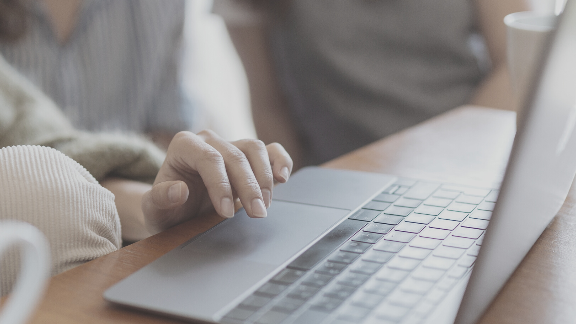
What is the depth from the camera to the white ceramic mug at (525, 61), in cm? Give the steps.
Edge pixels: (557, 16), (518, 112)
Real span parallel to the image plane ≈ 8.7 cm
Apparent span = sqrt((557 - 518)^2 + (112 - 16)^2) = 104 px
Focal length ≈ 720 px
Distance = focal length * real span / apparent span = 720 * 8.7 / 104 = 60.2 cm
